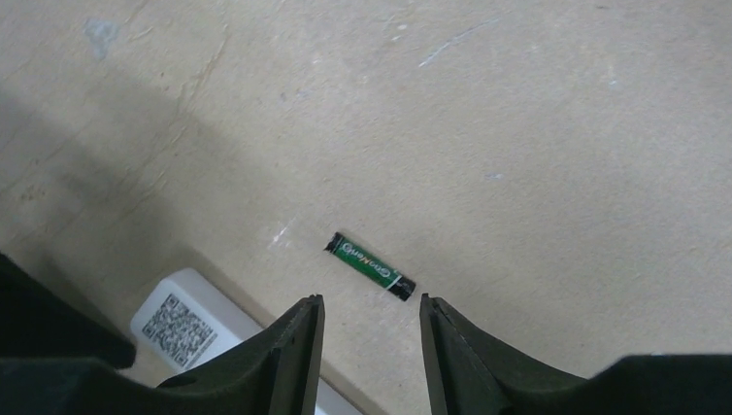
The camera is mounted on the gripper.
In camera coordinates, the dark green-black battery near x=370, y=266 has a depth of 191 millimeters.
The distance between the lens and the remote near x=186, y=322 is 187 millimeters.
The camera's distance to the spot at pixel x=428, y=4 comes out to 174 millimeters.
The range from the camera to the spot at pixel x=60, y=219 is 213 millimeters.
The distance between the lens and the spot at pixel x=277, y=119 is 190 millimeters.
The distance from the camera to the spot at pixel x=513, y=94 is 174 millimeters.
